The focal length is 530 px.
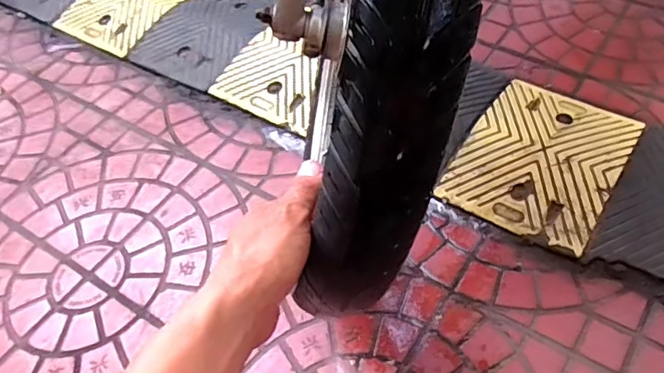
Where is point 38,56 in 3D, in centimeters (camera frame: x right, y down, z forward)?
(-60.2, -27.1, 127.6)

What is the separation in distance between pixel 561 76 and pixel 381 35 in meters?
0.737

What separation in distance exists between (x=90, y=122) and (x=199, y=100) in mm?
203

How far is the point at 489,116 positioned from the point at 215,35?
600 millimetres

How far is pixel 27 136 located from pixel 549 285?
3.243 ft

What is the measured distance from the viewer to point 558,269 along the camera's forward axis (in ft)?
2.321

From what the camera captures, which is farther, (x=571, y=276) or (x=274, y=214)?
(x=571, y=276)

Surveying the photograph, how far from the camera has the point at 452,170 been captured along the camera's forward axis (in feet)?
2.726

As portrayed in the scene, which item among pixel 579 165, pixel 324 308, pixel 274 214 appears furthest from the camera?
pixel 579 165

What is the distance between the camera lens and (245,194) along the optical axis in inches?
36.21

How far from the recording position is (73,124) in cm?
111.4

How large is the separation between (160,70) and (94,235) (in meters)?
0.381

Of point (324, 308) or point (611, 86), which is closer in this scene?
point (324, 308)

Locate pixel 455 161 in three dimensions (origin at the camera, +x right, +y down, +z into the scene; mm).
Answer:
(205, -40, 841)

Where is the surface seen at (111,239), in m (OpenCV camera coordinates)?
(-0.337, 0.088, 0.922)

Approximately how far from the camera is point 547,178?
2.530 feet

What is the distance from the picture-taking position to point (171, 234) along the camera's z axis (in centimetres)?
90.2

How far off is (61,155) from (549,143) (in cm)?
86.0

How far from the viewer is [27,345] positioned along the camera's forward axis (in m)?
0.835

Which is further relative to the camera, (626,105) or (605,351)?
(626,105)

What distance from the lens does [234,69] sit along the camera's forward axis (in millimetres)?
1097

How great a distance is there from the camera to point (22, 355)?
828mm

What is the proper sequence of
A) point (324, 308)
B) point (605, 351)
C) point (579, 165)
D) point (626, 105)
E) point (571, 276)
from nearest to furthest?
point (324, 308), point (605, 351), point (571, 276), point (579, 165), point (626, 105)
